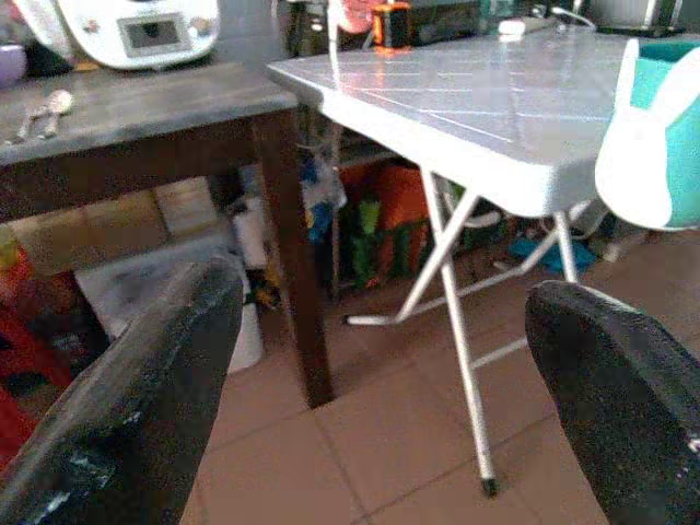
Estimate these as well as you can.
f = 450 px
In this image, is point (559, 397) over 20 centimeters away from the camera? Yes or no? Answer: no
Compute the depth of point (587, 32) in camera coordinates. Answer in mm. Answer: ~957 millimeters
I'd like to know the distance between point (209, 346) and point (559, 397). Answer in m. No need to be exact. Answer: ~0.07 meters
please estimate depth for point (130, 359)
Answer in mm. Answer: ~65 millimeters
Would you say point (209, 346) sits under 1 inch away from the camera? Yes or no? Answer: no
